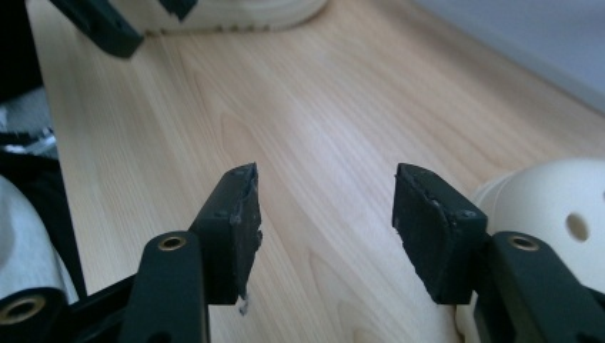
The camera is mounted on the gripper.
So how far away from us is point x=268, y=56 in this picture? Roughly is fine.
~27 centimeters
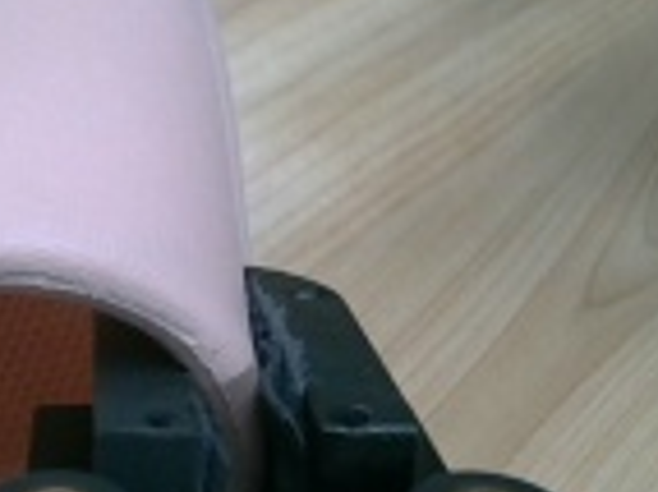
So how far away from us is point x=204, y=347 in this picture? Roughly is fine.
~9 centimeters
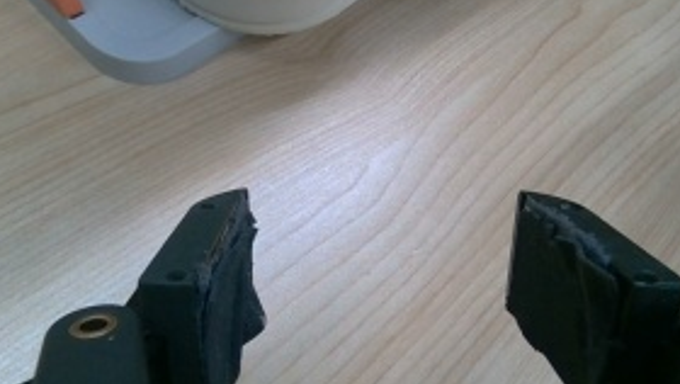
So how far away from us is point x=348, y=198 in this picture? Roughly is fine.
~19 centimeters
